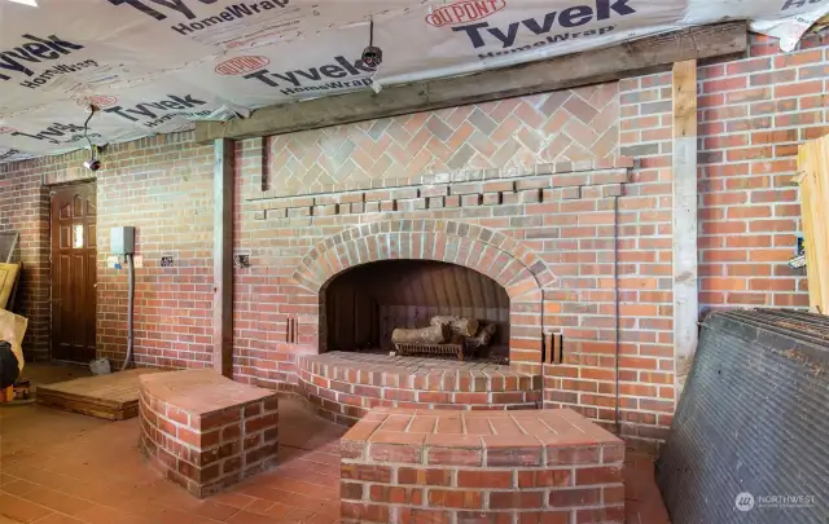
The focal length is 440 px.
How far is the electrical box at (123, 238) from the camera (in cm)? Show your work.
Edges: (122, 226), (122, 255)
Real size ~ 30.2 cm
Size in pixels = 255 - 226 = 29 px
Depth = focal length * real size / size in pixels = 440 * 30.2 / 29 = 458.2 cm
